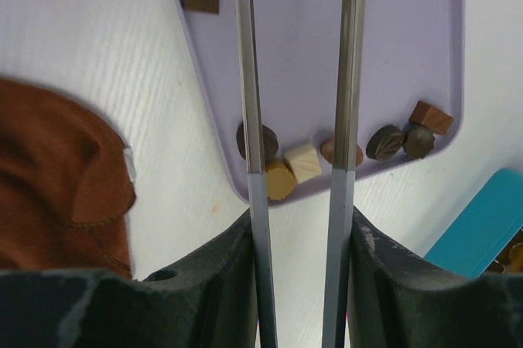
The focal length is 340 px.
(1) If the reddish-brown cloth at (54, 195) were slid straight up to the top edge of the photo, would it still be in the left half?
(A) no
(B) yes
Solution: B
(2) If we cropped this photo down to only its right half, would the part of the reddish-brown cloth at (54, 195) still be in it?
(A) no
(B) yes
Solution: A
